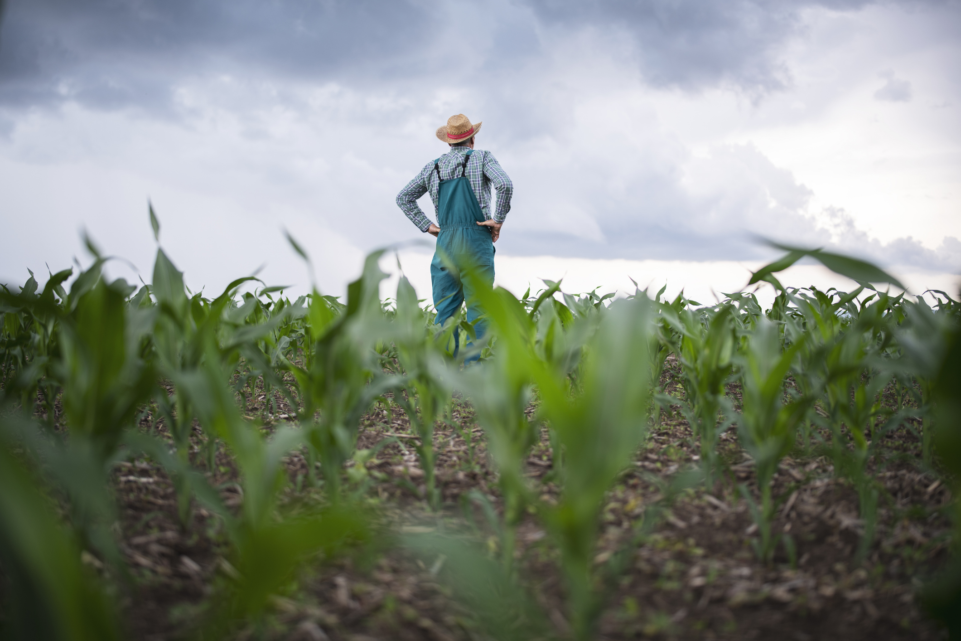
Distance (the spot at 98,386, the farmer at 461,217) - 3.01 m
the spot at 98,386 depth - 1.63 m
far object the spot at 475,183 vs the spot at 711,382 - the spot at 475,183
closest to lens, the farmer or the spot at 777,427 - the spot at 777,427
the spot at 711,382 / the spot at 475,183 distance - 2.67 m
